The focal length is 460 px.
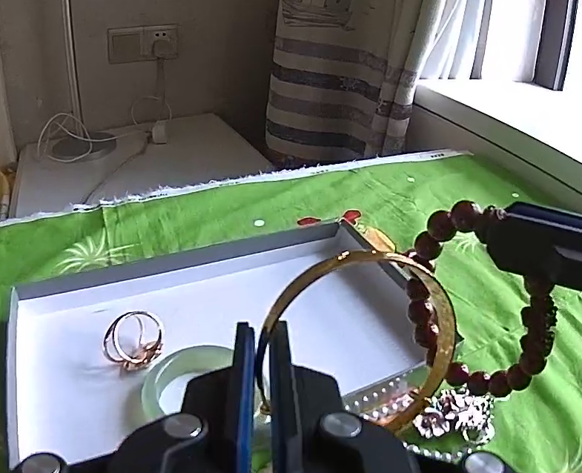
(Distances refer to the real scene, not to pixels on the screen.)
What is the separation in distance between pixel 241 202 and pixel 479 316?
0.268 m

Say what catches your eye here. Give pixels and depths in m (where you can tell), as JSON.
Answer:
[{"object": "gold bangle", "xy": [442, 322]}, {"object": "white nightstand", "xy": [145, 167], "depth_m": 0.873}, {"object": "pale green jade bangle", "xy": [167, 382]}, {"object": "grey tray", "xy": [189, 259], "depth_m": 0.364}, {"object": "bracelet", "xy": [534, 322]}, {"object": "silver brooch", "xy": [464, 408], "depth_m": 0.267}]

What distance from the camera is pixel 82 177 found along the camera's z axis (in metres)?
0.826

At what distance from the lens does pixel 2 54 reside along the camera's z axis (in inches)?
32.69

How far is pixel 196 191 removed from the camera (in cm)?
49.8

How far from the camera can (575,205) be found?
20.65 inches

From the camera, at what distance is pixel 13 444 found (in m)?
0.196

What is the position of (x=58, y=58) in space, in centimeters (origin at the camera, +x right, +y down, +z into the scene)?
(-53.3, -41.2, 90.4)

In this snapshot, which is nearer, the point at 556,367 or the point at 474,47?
the point at 556,367

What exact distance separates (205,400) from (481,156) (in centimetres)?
66.3

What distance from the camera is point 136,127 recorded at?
105.0 centimetres

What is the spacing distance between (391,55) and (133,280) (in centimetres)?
57.2

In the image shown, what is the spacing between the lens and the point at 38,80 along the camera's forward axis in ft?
2.966

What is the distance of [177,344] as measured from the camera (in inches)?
12.28

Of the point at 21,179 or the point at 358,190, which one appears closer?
the point at 358,190

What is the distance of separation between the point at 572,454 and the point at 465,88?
0.677 meters

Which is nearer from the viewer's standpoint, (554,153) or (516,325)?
(516,325)

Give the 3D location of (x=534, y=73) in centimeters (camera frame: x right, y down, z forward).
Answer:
(57.8, -37.6, 91.9)
